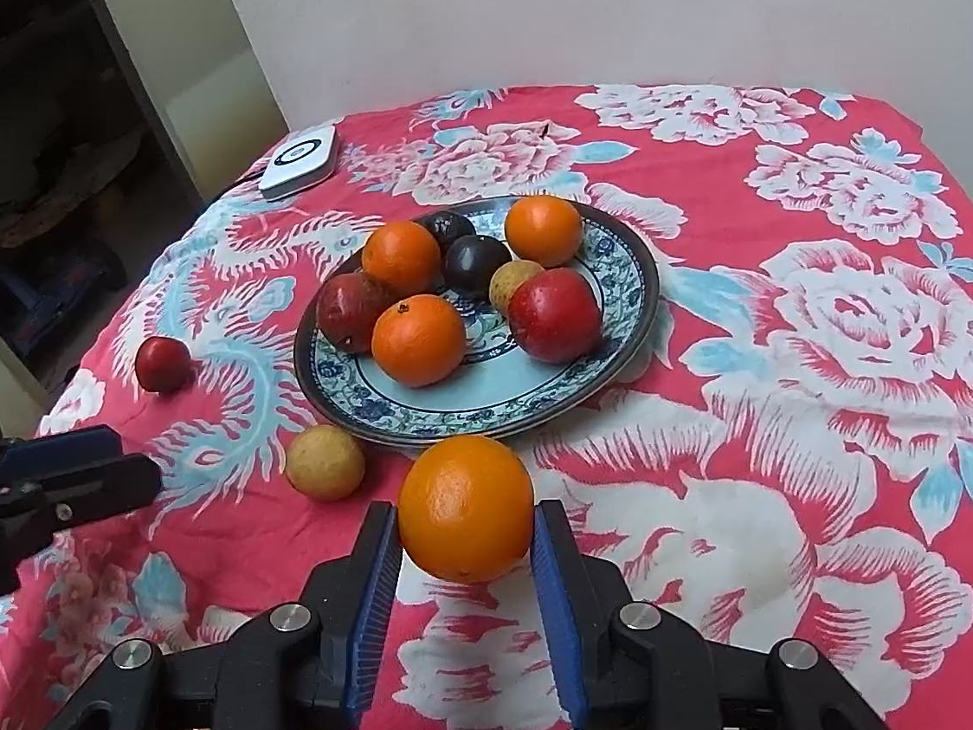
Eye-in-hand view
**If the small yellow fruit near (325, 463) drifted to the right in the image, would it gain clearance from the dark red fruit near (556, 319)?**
no

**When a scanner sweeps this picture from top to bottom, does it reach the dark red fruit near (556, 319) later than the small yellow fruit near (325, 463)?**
no

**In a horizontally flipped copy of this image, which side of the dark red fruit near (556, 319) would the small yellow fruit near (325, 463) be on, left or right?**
right

